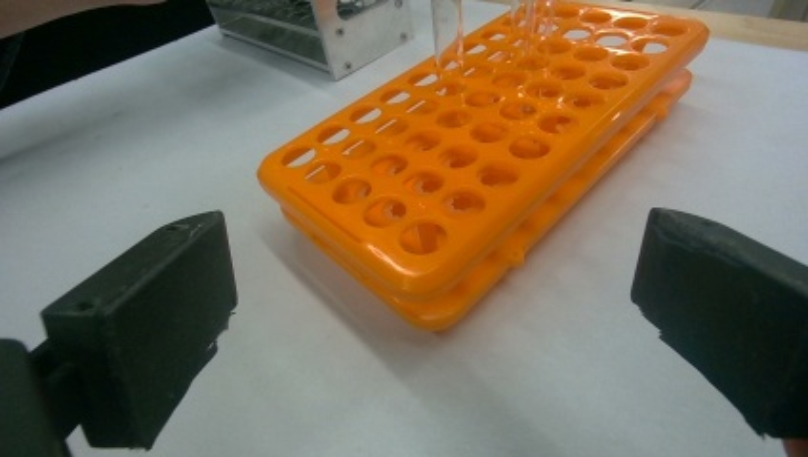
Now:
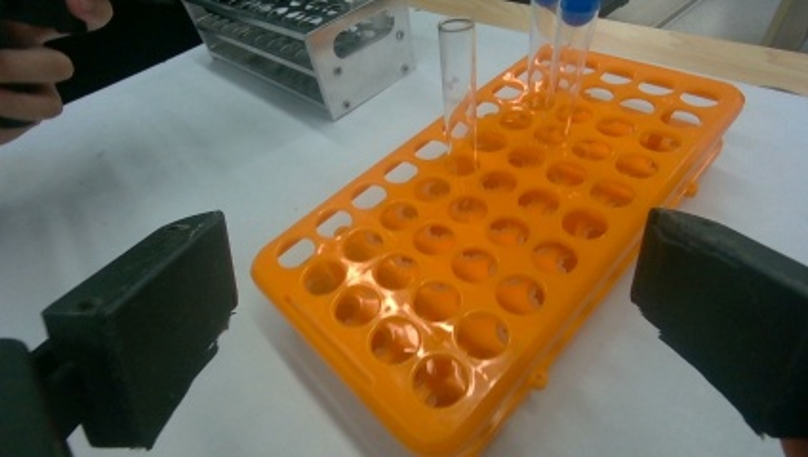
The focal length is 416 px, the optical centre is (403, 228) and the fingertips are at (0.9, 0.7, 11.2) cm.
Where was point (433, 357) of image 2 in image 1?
[418, 222]
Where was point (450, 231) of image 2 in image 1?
[437, 135]
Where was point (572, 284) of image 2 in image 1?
[544, 165]
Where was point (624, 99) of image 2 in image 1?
[600, 35]
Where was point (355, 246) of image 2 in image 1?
[352, 150]
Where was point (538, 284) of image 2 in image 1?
[514, 167]
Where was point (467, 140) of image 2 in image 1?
[456, 70]
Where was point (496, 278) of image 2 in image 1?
[477, 165]
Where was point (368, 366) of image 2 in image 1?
[359, 230]
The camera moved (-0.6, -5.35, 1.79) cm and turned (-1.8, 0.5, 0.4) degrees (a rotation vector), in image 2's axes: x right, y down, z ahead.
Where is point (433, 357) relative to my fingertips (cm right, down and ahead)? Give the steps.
Match in image 1: (418, 222)
Lens distortion: small
Without the rotation = (418, 222) rotated by (1.8, -0.5, -0.4) degrees = (414, 209)
Disparity in y = 209 - 357 = -148 px
Pixels from centre = 209 - 228 = -19 px
Depth = (focal length * move down - pixels from centre * move ahead) / disparity = (416 * (-5.35) - (-19) * 1.79) / (-148) = (-2225.6 - (-34.01)) / (-148) = -2191.59 / (-148) = 14.8 cm
Right of the camera = (x - centre x) * depth / focal length = (433 - 403) * 14.8 / 416 = 1.1 cm
Down from the camera = (y - centre y) * depth / focal length = (357 - 228) * 14.8 / 416 = 4.6 cm
Offset = (right, down, depth) - fingertips = (1.1, 4.6, 14.8) - (0.9, 0.7, 11.2) = (0.2, 3.9, 3.6) cm
If I closed now, would that point be between the fingertips? no
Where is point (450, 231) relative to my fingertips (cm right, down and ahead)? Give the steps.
Match in image 1: (437, 135)
Lens distortion: small
Without the rotation = (437, 135) rotated by (1.8, -0.5, -0.4) degrees = (433, 121)
Disparity in y = 121 - 231 = -110 px
Pixels from centre = 121 - 228 = -107 px
Depth = (focal length * move down - pixels from centre * move ahead) / disparity = (416 * (-5.35) - (-107) * 1.79) / (-110) = (-2225.6 - (-191.53)) / (-110) = -2034.07 / (-110) = 18.5 cm
Right of the camera = (x - centre x) * depth / focal length = (450 - 403) * 18.5 / 416 = 2.1 cm
Down from the camera = (y - centre y) * depth / focal length = (231 - 228) * 18.5 / 416 = 0.1 cm
Offset = (right, down, depth) - fingertips = (2.1, 0.1, 18.5) - (0.9, 0.7, 11.2) = (1.2, -0.6, 7.3) cm
If I closed now, would that point be between the fingertips? no
